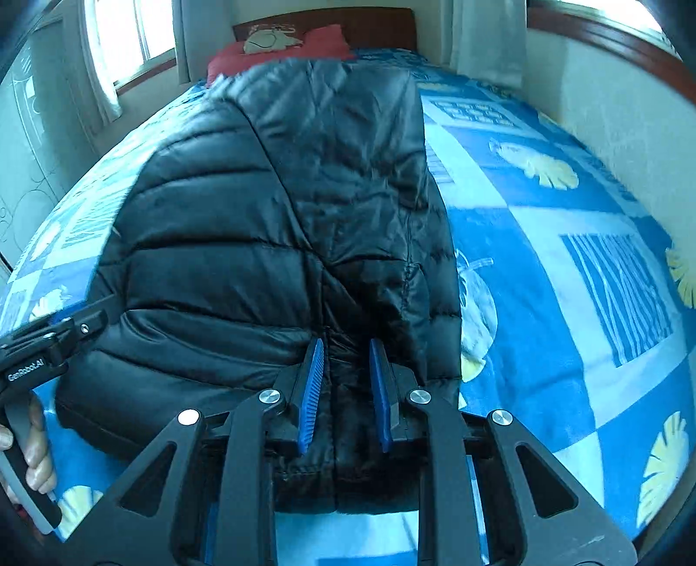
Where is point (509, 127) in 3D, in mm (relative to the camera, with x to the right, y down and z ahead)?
(306, -295, 378)

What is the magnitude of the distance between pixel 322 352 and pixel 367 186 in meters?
0.09

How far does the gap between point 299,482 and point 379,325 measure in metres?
0.07

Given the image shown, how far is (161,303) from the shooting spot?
114 millimetres

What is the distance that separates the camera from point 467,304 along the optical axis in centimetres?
17.7

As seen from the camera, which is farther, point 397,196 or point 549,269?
point 549,269

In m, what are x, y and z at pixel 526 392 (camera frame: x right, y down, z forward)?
(0.115, 0.071, 0.135)

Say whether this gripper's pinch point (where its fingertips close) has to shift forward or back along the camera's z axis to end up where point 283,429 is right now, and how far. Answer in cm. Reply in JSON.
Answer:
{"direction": "back", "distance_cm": 6.6}

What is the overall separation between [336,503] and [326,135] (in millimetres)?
181

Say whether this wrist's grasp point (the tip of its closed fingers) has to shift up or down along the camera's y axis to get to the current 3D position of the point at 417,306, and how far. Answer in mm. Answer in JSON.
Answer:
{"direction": "up", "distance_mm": 26}

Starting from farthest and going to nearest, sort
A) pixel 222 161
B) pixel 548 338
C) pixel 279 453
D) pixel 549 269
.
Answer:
pixel 549 269
pixel 548 338
pixel 222 161
pixel 279 453

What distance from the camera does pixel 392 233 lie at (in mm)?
124

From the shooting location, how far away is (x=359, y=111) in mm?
137

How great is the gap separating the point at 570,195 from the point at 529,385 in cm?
26.9

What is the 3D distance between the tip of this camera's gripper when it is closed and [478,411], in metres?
0.09

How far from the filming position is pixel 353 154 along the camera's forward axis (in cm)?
13.5

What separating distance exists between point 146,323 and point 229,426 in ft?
0.30

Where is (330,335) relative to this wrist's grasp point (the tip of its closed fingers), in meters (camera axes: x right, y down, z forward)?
(-0.009, -0.013, -0.010)

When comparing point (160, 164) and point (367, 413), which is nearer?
point (367, 413)

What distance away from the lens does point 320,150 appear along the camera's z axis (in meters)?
0.14

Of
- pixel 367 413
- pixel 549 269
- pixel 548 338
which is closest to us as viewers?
pixel 367 413

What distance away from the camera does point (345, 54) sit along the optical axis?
1.00 m

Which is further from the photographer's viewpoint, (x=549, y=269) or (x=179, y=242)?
(x=549, y=269)

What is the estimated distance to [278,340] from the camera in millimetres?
116

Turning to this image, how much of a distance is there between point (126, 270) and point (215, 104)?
13.7 centimetres

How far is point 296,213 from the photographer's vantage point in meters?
0.13

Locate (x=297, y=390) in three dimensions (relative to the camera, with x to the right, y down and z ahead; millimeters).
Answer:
(-16, 33, 77)
